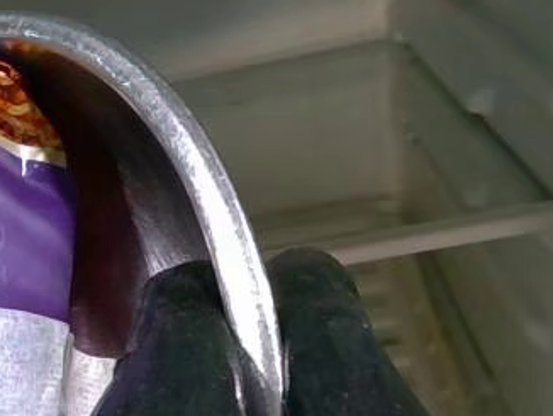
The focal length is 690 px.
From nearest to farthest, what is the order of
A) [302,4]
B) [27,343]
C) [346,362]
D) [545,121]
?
[346,362], [27,343], [545,121], [302,4]

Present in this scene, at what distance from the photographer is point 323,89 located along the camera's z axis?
0.507 meters

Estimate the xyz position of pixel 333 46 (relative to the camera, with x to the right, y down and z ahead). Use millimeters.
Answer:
(38, -112, 491)

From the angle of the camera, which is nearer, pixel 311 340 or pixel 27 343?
pixel 311 340

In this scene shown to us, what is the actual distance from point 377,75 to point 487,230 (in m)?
0.235

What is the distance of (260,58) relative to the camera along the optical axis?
19.35 inches

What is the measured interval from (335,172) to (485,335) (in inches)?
7.19

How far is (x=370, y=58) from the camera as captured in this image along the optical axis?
0.496m

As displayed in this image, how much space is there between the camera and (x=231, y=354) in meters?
0.070

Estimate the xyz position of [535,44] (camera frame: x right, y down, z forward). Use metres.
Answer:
(0.107, -0.068, 0.304)

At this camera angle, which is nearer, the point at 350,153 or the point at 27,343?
the point at 27,343

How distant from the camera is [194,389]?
6.3cm

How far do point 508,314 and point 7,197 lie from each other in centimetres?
32.6

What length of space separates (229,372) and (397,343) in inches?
15.38

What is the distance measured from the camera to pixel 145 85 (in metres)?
0.104

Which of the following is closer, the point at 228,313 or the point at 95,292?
the point at 228,313

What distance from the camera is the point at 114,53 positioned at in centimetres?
11.0

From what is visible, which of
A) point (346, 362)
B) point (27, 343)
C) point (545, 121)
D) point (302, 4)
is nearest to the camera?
point (346, 362)

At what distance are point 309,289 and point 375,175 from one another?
18.53 inches

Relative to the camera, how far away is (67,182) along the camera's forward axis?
118 millimetres

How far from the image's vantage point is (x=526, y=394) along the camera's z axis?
0.372m

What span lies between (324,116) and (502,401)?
0.233 m

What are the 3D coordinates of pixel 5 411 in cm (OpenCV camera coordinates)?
(-3.8, 2.9, 9.0)
